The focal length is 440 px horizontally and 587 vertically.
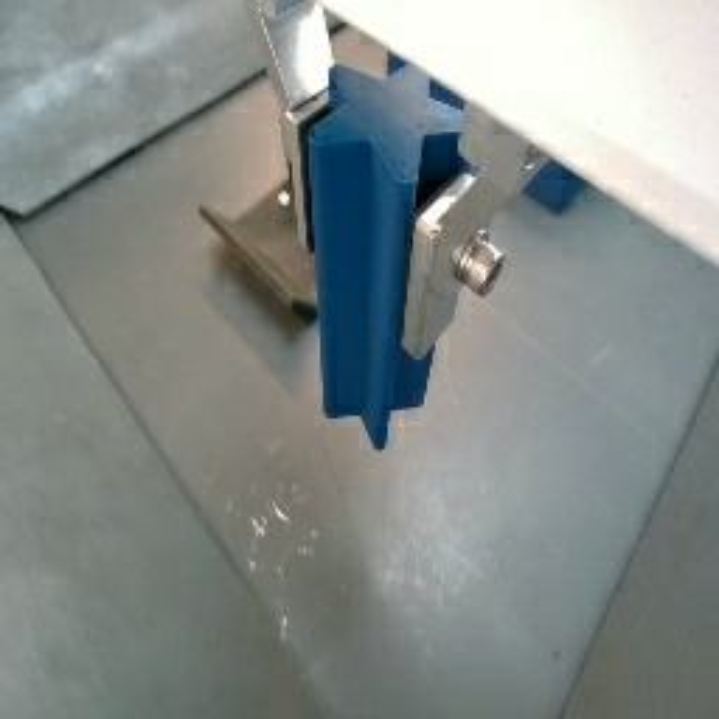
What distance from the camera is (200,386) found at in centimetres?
33.6

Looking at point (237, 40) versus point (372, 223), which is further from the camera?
point (237, 40)

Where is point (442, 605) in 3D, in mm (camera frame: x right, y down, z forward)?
(55, 111, 262)

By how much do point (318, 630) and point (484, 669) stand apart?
96 millimetres

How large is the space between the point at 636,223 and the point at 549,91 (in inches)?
16.63

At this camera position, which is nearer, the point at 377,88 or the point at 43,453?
the point at 377,88

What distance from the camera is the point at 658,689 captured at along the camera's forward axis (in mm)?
209

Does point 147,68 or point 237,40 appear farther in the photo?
point 237,40

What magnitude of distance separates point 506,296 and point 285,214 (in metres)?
0.209

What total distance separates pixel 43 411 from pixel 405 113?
0.874 ft

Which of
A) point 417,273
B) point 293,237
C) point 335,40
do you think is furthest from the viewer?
point 335,40

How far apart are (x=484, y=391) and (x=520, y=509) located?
0.232 feet

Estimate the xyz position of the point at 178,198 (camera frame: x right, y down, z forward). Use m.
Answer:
(-0.175, -0.122, 0.441)

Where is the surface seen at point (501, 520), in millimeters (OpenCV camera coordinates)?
(98, 79, 284)

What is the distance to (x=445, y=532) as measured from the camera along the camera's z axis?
28.2 centimetres

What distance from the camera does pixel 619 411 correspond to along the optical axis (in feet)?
1.047

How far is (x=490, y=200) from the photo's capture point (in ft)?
0.332

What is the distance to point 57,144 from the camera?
0.439 m

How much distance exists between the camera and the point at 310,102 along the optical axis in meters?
0.133

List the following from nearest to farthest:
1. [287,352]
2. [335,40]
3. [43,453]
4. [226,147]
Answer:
[43,453]
[287,352]
[226,147]
[335,40]

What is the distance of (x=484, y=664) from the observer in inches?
9.73

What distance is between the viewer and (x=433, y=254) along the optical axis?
107 mm

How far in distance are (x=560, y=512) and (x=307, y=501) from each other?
0.167 metres
